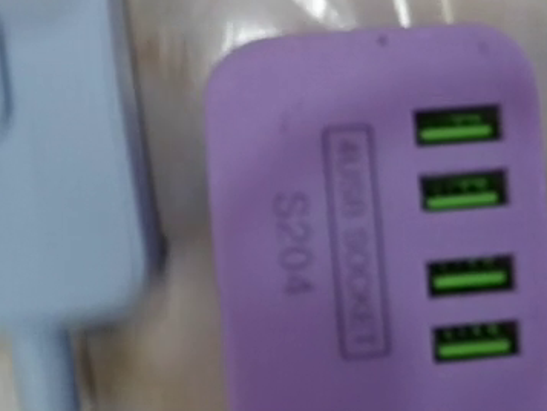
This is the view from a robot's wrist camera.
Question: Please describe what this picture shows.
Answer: The picture shows a purple device with four green USB ports and the markings "S204" and "4USB SOCKET", beside a blurry pale blue object on a shiny, brownish surface.

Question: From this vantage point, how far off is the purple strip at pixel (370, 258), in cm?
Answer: 10.8 centimetres

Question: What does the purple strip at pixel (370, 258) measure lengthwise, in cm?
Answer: 3.2 centimetres

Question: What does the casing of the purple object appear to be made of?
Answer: The casing appears to be made of plastic.

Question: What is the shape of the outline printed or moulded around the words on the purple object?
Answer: A long, narrow rectangle.

